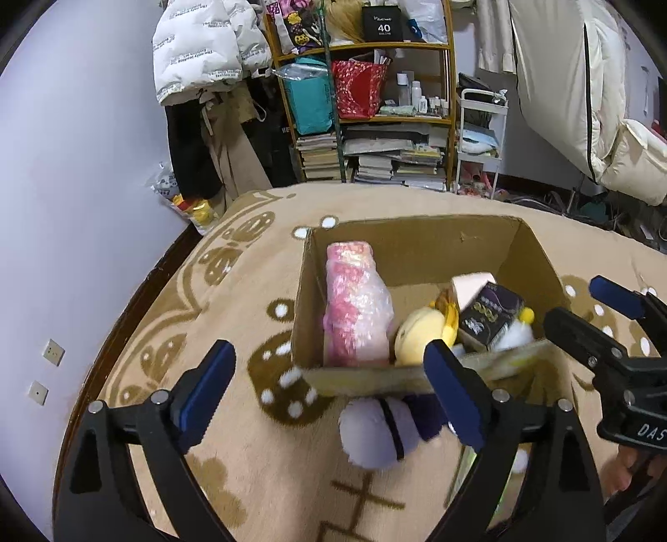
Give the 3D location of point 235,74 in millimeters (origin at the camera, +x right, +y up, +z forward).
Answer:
(-298, 628, 595)

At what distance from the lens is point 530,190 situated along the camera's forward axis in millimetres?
1070

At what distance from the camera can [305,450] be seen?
0.212 m

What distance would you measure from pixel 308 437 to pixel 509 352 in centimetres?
20.1

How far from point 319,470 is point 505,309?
9.11 inches

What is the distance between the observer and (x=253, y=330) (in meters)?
0.306

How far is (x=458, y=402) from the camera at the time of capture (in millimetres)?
72

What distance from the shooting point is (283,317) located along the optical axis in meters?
0.313

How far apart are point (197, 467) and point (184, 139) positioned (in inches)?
40.57

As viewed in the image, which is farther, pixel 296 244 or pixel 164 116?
pixel 164 116

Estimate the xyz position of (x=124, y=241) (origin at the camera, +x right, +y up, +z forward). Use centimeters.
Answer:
(-88.2, 13.3, 83.9)

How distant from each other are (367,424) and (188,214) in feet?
3.771

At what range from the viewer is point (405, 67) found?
855 millimetres

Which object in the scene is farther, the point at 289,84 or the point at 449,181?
the point at 449,181

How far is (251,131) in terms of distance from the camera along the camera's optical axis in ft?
3.177

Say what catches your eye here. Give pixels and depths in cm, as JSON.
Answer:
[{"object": "dark carton", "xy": [490, 313], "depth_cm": 19.5}, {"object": "yellow plush", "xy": [417, 329], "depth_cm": 19.2}, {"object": "open cardboard box", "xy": [417, 246], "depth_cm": 26.5}, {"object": "white cart", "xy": [479, 138], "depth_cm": 80.9}, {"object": "pink-white block", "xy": [473, 286], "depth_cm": 24.0}, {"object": "purple plush", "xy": [375, 429], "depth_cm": 18.0}]

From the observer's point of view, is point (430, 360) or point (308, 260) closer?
point (430, 360)

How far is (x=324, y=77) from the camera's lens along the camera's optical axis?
743 millimetres
